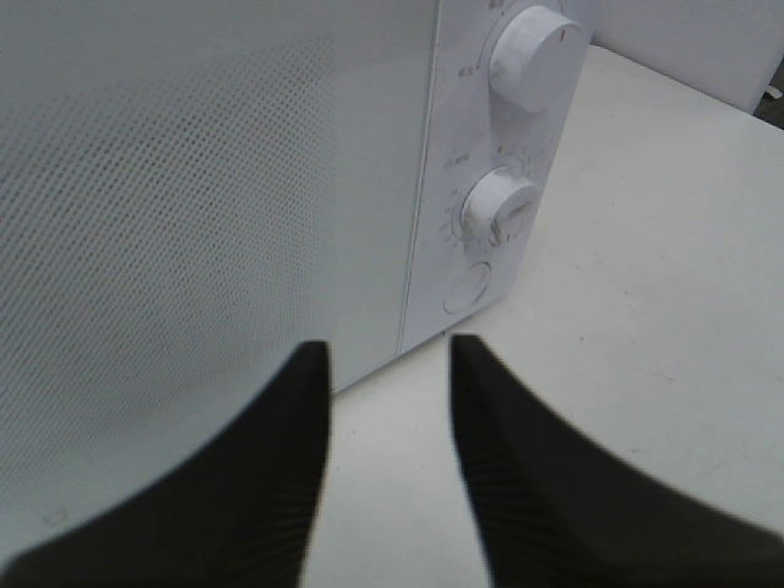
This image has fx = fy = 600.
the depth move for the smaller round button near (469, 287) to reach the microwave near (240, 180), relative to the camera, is closer
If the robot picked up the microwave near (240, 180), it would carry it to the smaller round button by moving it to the right in the frame.
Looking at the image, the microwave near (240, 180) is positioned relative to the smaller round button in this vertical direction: up.
